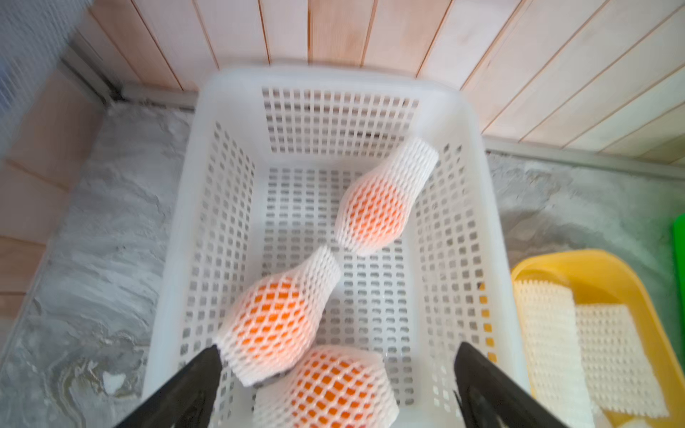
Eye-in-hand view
Q: How far must I translate sideways so my jaws align with the yellow tub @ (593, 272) (inches)? Reply in plain English.
A: Approximately 10.9 inches right.
Q: For this image, determine the depth of the yellow tub. [inches] Reply in plain English.
A: Roughly 10.1 inches from the viewpoint.
Q: How far apart sideways are the gripper tips and the white basket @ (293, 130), and in what direction (inches)? Reply in plain English.
A: Probably 1.8 inches left.
Q: How far is the white basket displaced vertically from the end effector's aim, in the end effector frame (inches)? Reply in plain English.
A: Looks like 2.0 inches up.
